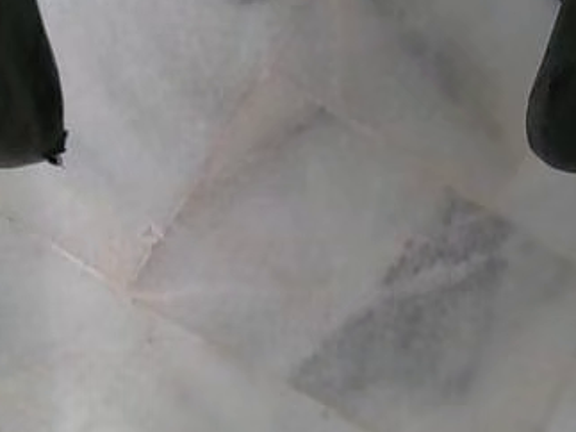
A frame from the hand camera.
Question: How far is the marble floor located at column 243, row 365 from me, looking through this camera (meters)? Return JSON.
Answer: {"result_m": 0.670}

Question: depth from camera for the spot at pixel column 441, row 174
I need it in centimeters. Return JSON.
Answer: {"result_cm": 66.1}

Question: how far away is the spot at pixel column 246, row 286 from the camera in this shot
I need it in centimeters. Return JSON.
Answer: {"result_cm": 66.0}

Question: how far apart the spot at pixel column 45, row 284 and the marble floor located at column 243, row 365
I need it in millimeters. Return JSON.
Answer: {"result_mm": 196}

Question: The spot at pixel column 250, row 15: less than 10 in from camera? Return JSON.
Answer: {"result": false}

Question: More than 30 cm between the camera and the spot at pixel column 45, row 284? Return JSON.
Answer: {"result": true}

